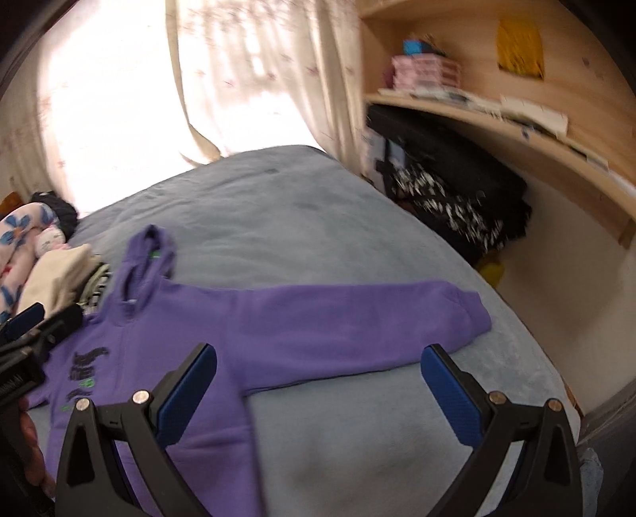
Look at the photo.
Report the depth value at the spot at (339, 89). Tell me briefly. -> The depth is 97.3 cm.
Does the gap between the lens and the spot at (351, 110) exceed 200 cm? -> no
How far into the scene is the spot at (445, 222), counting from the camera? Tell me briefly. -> The spot at (445, 222) sits about 68.9 cm away.
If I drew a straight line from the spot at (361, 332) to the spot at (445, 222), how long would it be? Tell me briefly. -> About 54.5 cm, straight-line.
